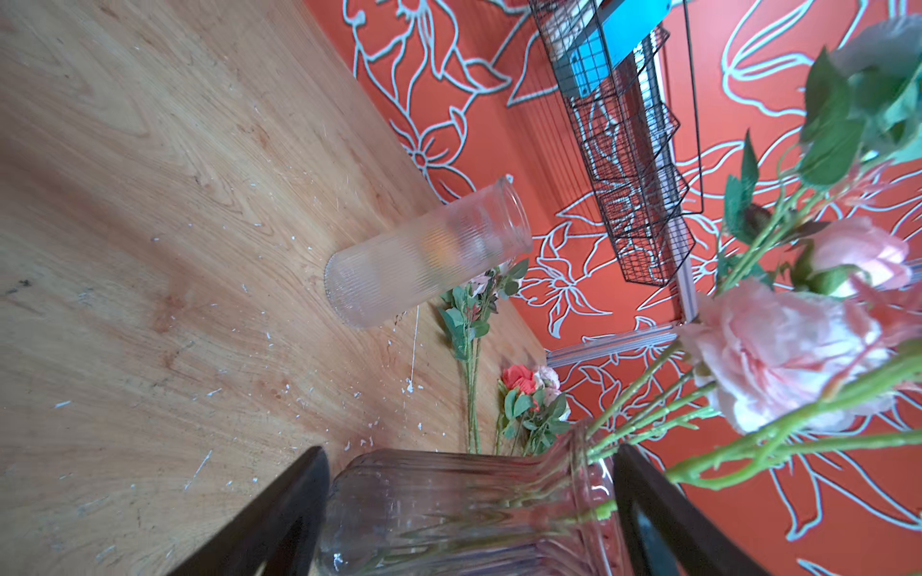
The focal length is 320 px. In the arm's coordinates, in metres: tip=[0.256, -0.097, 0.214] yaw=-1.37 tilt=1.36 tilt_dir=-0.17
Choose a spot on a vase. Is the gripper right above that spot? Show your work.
Vase: at (424, 512)
Going straight down, the gripper lands at: (138, 511)
Offset right in the picture ≈ 0.124 m
Offset up in the picture ≈ 0.002 m
Picture right, in the arm's axes = (cos(yaw), sin(yaw)) = (cos(-1.37), sin(-1.37)) = (0.199, -0.980)
Picture up, in the arm's axes = (-sin(yaw), cos(yaw)) = (0.980, 0.199)
Move = offset right * picture right + offset up * picture up = 0.124 * (0.199, -0.980) + 0.002 * (0.980, 0.199) = (0.027, -0.121) m
New position = tip + move = (0.256, -0.097) + (0.027, -0.121) = (0.283, -0.218) m
Length of the move = sqrt(0.027^2 + (-0.121)^2) = 0.124 m
Lined up (within 0.02 m)? 0.124 >= 0.02, so no
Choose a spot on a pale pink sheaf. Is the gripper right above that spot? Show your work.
Pale pink sheaf: at (773, 342)
Going straight down, the gripper lands at: (138, 511)
Offset right in the picture ≈ 0.102 m
Offset up in the picture ≈ 0.053 m
Picture right, in the arm's axes = (cos(yaw), sin(yaw)) = (cos(-1.37), sin(-1.37)) = (0.199, -0.980)
Picture up, in the arm's axes = (-sin(yaw), cos(yaw)) = (0.980, 0.199)
Move = offset right * picture right + offset up * picture up = 0.102 * (0.199, -0.980) + 0.053 * (0.980, 0.199) = (0.072, -0.089) m
New position = tip + move = (0.256, -0.097) + (0.072, -0.089) = (0.328, -0.186) m
Length of the move = sqrt(0.072^2 + (-0.089)^2) = 0.114 m
Lined up (within 0.02 m)? 0.114 >= 0.02, so no
